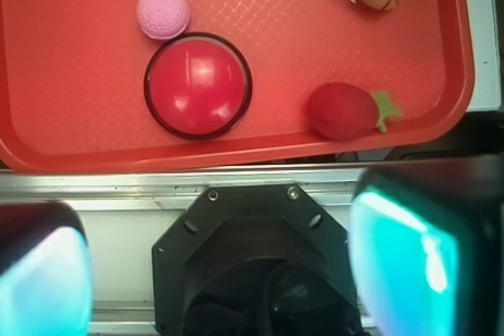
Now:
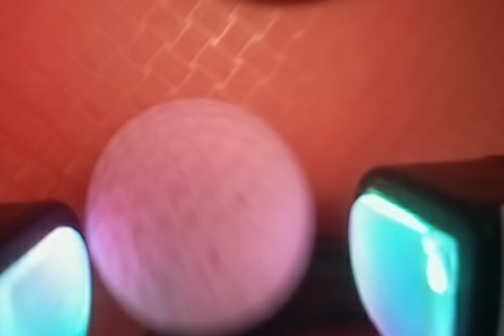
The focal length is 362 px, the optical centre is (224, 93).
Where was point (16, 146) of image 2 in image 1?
[123, 5]
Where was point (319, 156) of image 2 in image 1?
[217, 12]
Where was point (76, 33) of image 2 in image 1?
out of view
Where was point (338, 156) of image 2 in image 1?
[224, 12]
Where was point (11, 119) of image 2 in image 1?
out of view
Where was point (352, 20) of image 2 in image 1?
out of view
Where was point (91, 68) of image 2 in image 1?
out of view
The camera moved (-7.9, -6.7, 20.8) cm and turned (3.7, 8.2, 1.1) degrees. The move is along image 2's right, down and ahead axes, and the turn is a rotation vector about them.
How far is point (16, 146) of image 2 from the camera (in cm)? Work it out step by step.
Same point in image 1: (123, 5)
Lens distortion: too large to triangulate
Depth by eye ≈ 8.9 cm
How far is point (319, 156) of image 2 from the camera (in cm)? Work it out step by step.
Same point in image 1: (217, 12)
Lens distortion: small
Without the rotation = (217, 12) rotated by (-3.7, -8.2, -1.1) degrees = (164, 36)
Disparity in x = 164 - 319 = -155 px
Pixels from centre = 164 - 224 = -60 px
Depth = (focal length · move right - pixels from centre · move ahead) / disparity = (362 · (-7.9) - (-60) · 20.8) / (-155) = (-2859.8 - (-1248)) / (-155) = -1611.8 / (-155) = 10.4 cm
